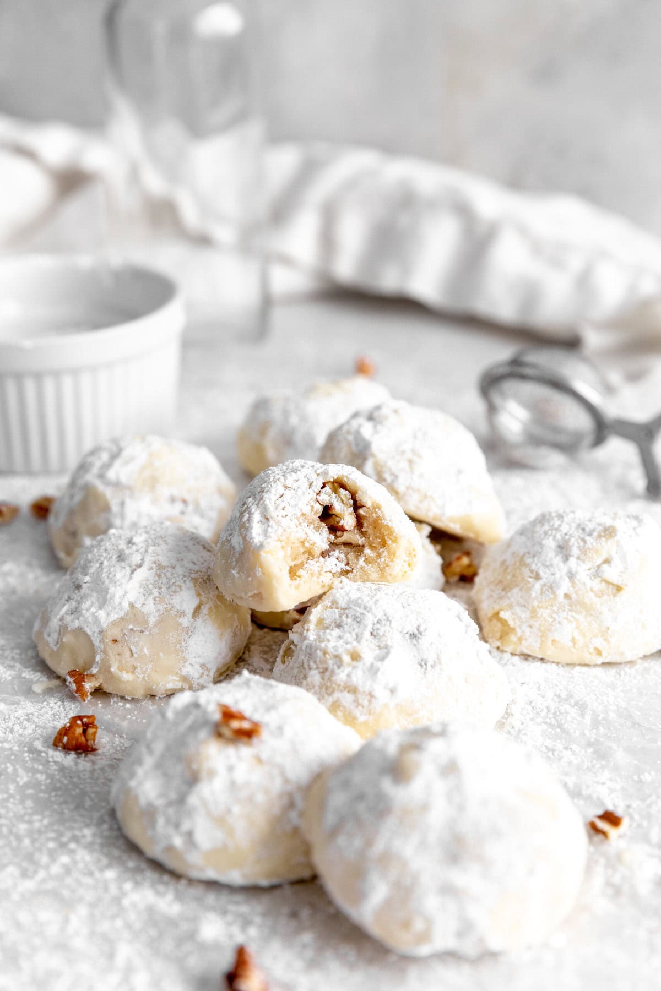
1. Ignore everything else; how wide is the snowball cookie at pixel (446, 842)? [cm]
about 4.1cm
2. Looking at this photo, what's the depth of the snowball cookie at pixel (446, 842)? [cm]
about 23.0cm
